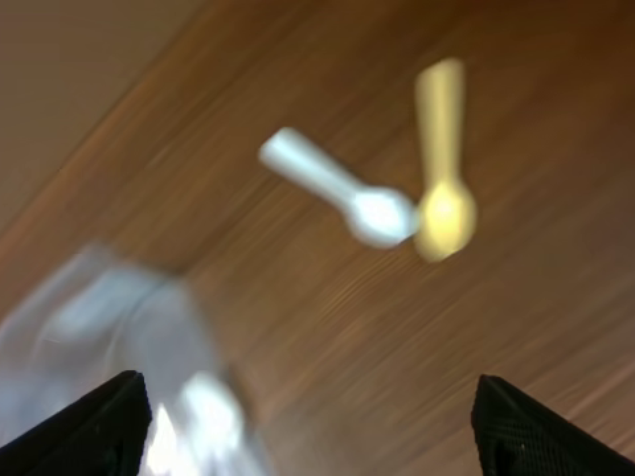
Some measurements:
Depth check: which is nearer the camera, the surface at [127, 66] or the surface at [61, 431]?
surface at [61, 431]
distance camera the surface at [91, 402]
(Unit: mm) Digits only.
74
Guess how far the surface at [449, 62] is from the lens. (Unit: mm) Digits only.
353
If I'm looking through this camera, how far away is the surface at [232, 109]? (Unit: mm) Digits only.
425
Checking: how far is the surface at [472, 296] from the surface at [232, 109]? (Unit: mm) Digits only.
285
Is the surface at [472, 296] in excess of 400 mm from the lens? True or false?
False.
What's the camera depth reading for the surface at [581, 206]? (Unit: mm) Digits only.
294
